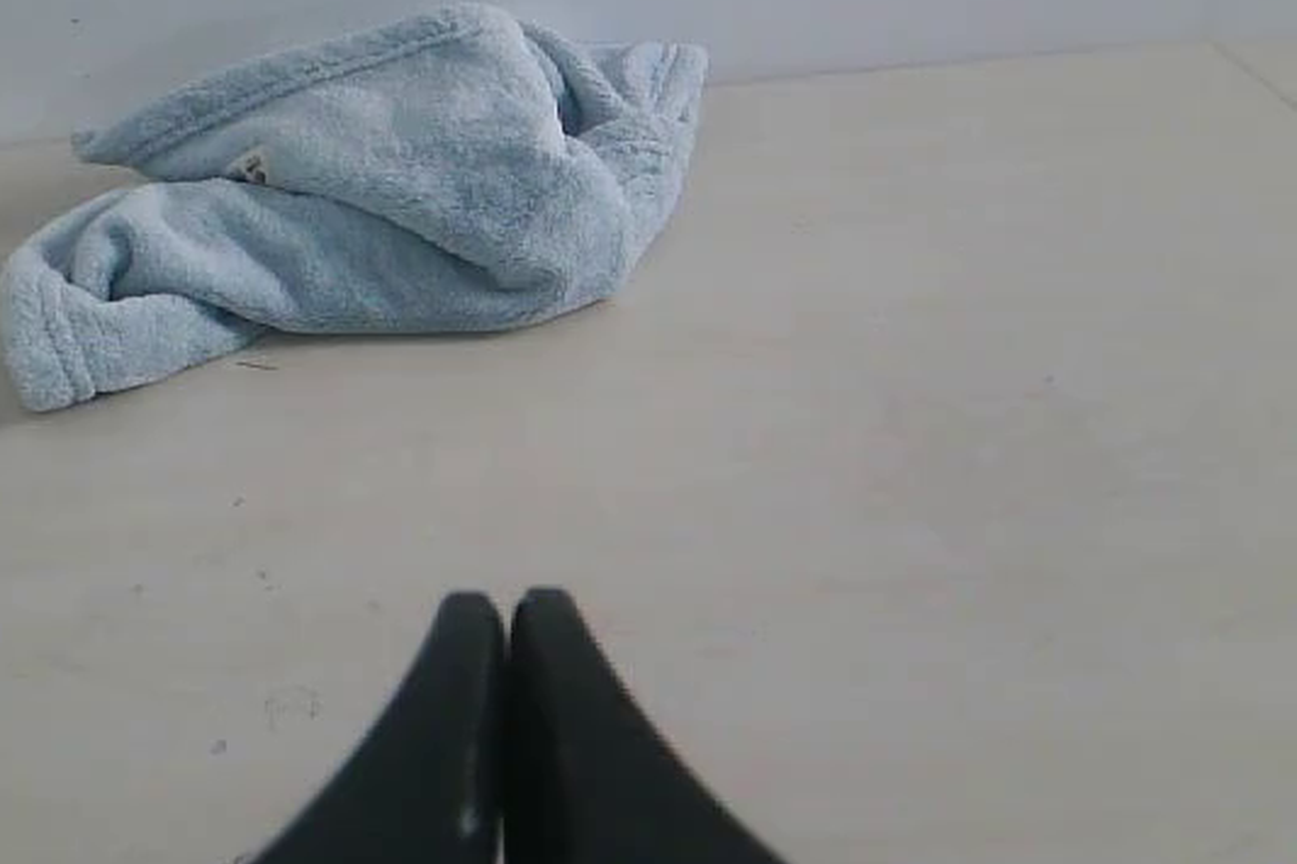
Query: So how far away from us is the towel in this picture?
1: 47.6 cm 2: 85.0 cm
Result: 1
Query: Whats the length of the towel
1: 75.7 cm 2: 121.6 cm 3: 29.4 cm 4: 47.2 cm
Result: 3
